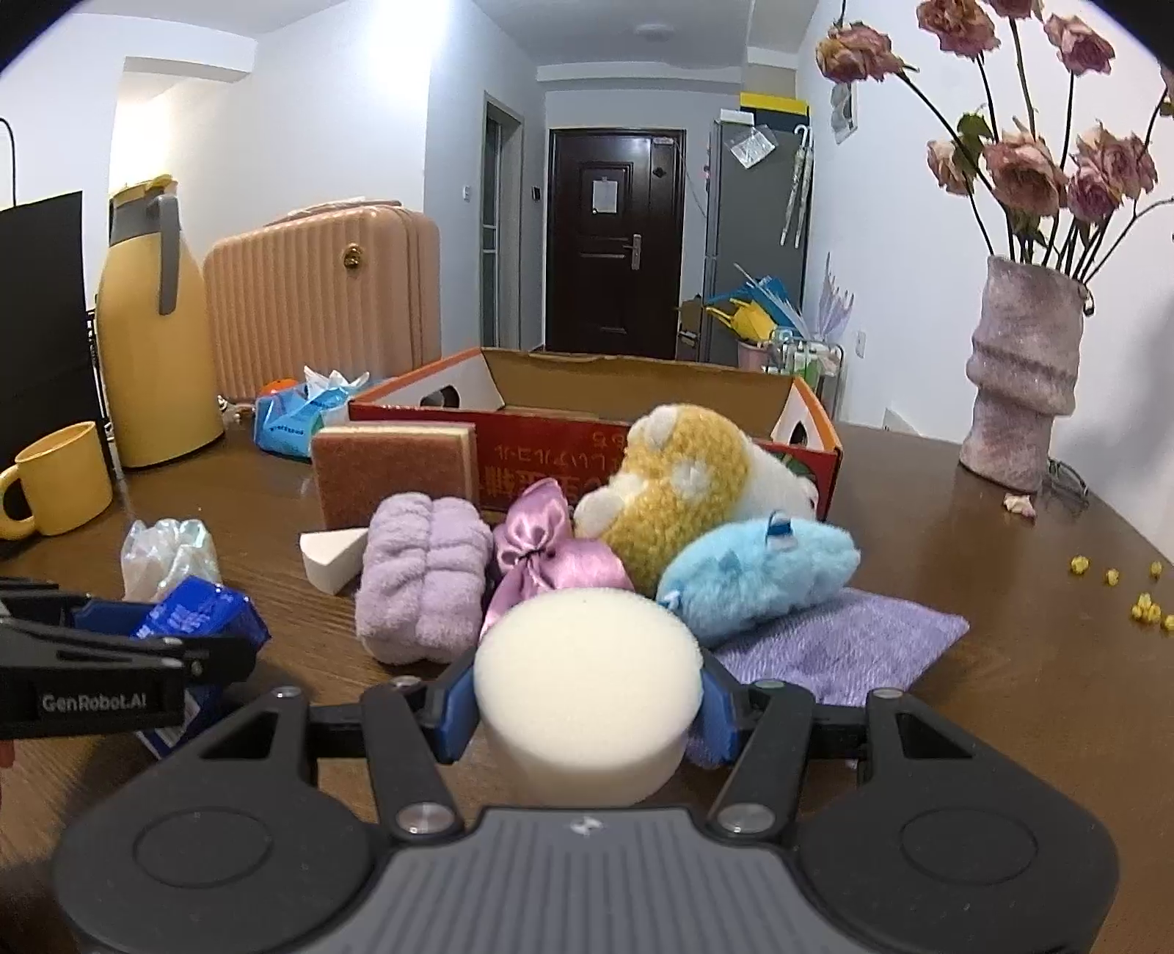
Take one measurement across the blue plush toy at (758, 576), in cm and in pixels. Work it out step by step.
Actual size ≈ 3.9 cm
Endpoints: (736, 523), (775, 618)
Size in the image = √((775 − 736)² + (618 − 523)²) = 103 px
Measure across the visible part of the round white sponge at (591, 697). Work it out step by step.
Actual size ≈ 4.9 cm
Endpoints: (477, 701), (700, 695)
Size in the image = √((700 − 477)² + (701 − 695)²) = 223 px
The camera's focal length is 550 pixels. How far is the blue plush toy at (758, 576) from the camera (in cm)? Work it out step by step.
Distance from the camera = focal length × actual size / size in the image = 550 × 3.9 / 103 = 20.8 cm
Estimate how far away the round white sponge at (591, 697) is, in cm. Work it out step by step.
Distance from the camera = focal length × actual size / size in the image = 550 × 4.9 / 223 = 12.1 cm
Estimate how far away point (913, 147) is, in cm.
101.5
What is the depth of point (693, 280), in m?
4.236
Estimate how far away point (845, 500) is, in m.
0.403
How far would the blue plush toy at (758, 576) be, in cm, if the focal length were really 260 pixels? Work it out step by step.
Distance from the camera = focal length × actual size / size in the image = 260 × 3.9 / 103 = 9.8 cm
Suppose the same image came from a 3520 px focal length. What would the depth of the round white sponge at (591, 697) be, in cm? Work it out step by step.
Distance from the camera = focal length × actual size / size in the image = 3520 × 4.9 / 223 = 77.3 cm
